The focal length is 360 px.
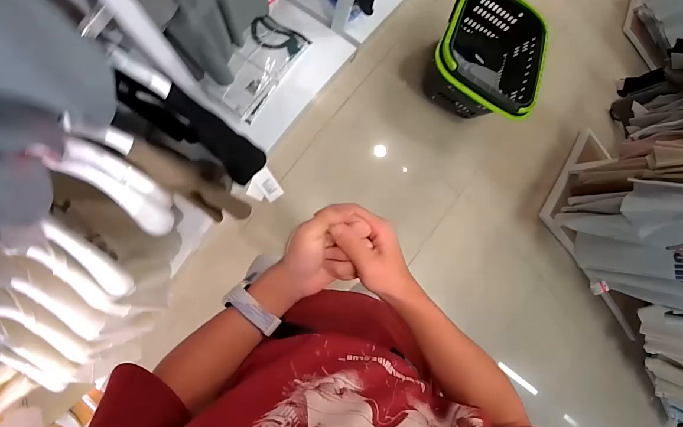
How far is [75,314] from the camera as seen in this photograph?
0.520 m

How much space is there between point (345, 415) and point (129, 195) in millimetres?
484

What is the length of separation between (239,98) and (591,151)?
1.761 m

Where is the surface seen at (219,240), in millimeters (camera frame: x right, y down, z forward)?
(-473, 101, 1357)

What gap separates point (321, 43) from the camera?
135.5cm

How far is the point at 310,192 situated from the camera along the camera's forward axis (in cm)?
141.2

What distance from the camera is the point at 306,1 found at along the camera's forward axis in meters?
1.318

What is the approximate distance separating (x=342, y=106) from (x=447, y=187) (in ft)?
1.789

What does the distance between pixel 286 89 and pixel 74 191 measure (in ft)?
2.816

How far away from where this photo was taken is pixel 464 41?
1.355 m

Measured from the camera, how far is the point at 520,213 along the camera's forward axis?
155.6 cm

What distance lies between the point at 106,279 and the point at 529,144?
1808 millimetres

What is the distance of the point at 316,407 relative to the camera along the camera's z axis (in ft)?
0.896

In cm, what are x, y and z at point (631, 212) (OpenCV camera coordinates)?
(86.3, -2.1, 81.4)

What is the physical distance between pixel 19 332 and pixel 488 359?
2.614 feet

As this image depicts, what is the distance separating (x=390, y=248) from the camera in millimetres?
392

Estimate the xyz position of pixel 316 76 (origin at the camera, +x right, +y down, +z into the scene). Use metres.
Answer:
(-0.090, -0.538, 1.347)

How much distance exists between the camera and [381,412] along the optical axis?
0.288 meters
